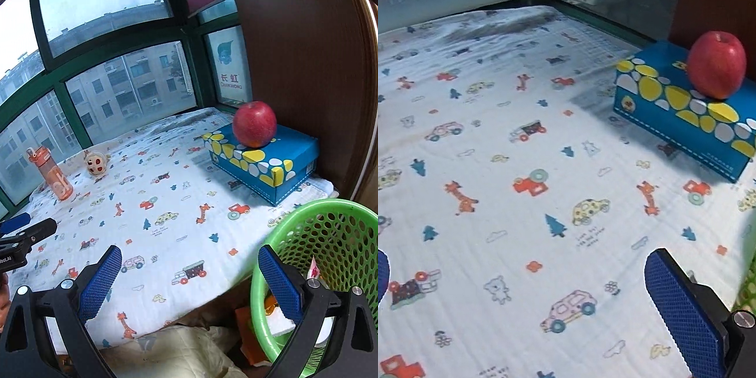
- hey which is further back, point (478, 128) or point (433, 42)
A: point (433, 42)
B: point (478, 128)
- A
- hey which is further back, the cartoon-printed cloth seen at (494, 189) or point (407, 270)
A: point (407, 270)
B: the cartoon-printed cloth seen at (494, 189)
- B
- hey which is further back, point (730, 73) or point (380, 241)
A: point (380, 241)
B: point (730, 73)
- B
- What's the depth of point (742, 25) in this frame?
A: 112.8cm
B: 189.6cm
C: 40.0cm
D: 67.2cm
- C
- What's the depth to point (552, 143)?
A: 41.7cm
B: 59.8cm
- A
